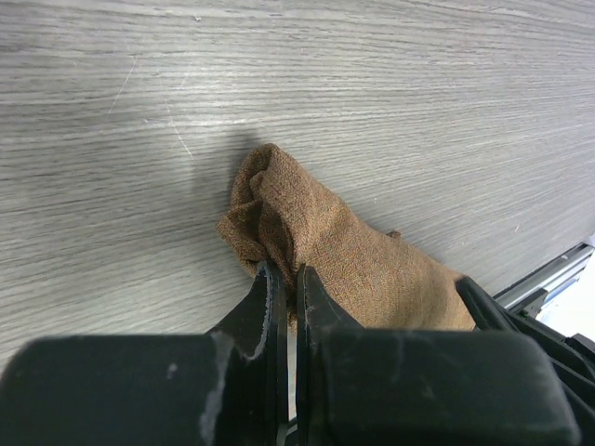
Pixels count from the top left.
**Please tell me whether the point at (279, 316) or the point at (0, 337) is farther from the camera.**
The point at (0, 337).

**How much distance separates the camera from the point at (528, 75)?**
10.4 inches.

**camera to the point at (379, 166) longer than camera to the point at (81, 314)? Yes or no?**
Yes.

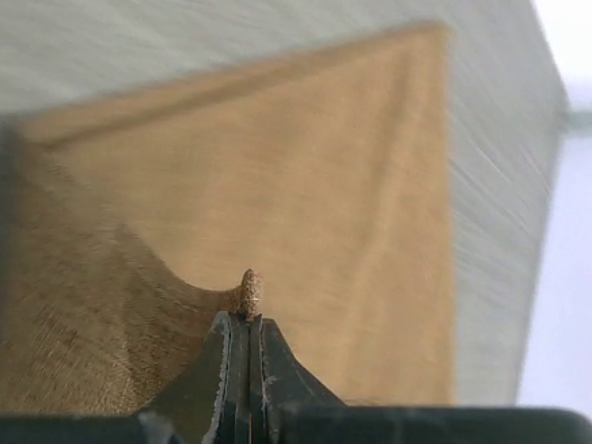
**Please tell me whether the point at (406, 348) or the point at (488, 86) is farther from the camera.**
The point at (488, 86).

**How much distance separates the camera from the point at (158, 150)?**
8.1 inches.

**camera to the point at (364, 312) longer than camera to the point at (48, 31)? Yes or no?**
Yes.

